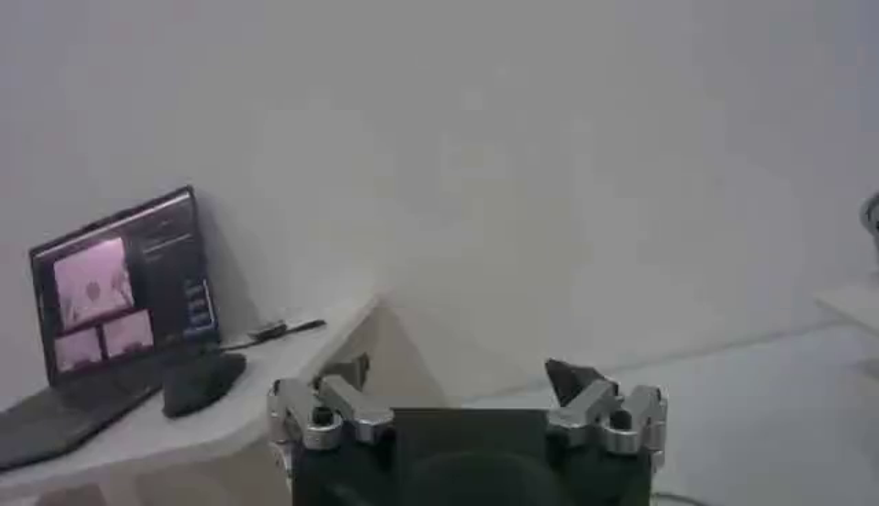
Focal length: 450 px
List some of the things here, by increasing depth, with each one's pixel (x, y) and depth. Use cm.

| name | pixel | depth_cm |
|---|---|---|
| black computer mouse | [191, 387] | 44.7 |
| black laptop | [122, 299] | 75.1 |

